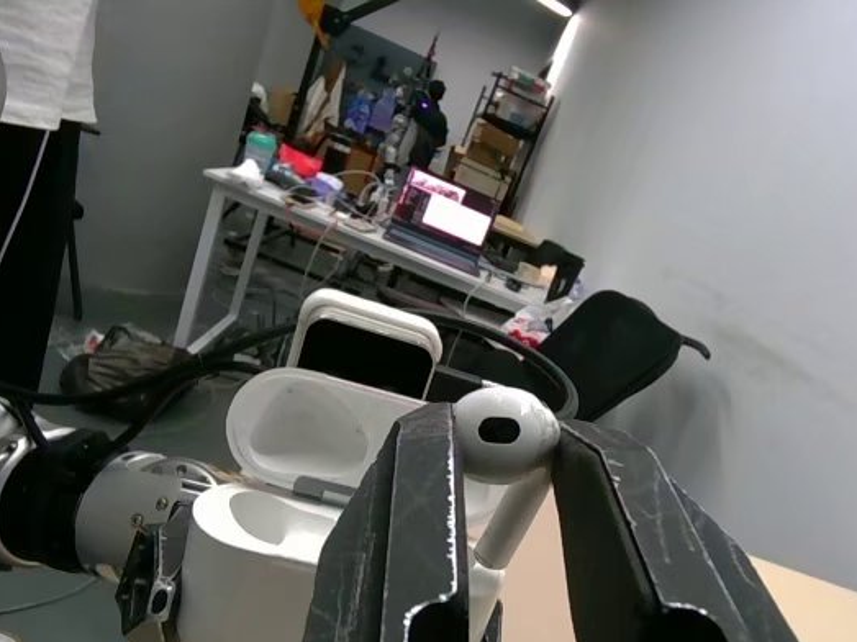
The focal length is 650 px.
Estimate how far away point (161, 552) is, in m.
0.209
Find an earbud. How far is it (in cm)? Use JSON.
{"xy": [507, 433], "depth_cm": 9.8}
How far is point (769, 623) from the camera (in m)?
0.061
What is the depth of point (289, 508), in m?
0.170
